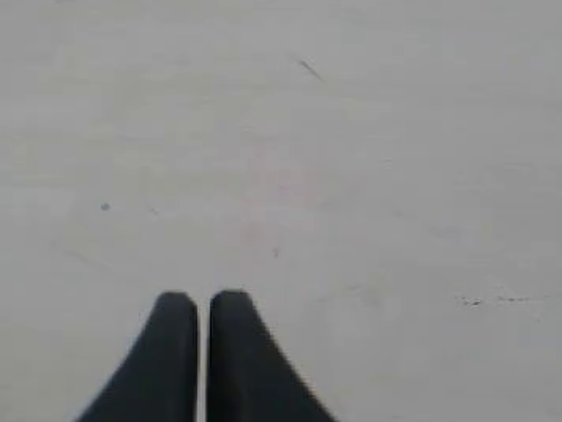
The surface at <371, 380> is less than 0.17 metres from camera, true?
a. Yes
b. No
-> b.
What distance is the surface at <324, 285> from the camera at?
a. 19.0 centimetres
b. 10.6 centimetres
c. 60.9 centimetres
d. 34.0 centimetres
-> d.
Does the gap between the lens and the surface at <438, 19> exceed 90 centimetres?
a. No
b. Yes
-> a.
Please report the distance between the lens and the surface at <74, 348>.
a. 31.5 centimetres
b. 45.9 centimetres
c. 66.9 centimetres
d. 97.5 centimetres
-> a.
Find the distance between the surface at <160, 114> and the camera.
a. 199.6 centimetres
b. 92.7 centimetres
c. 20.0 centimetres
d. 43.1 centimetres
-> d.
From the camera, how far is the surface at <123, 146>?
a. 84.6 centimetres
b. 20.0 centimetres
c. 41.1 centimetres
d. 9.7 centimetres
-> c.
